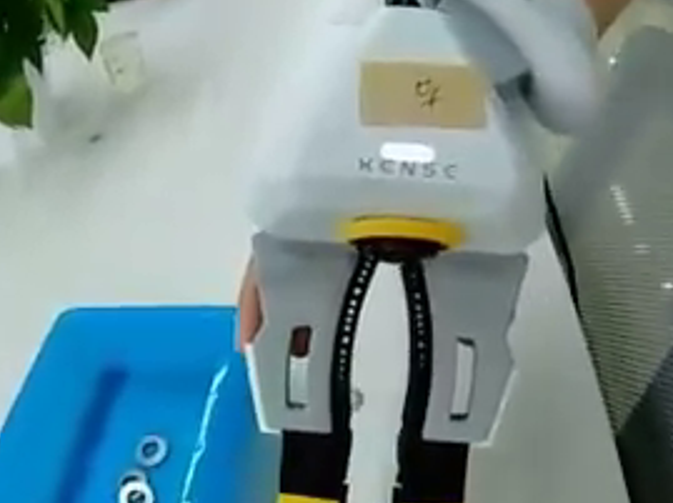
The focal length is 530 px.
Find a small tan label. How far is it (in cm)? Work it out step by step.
Location: (401, 91)
Edges: (360, 92), (483, 97)
Apparent size = sqrt((483 - 360)^2 + (97 - 92)^2) = 123 px
Real size: about 2.6 cm
Distance = focal length * real size / apparent size = 530 * 2.6 / 123 = 11.2 cm
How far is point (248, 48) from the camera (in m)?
0.777
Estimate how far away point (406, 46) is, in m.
0.106
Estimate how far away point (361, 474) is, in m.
0.247
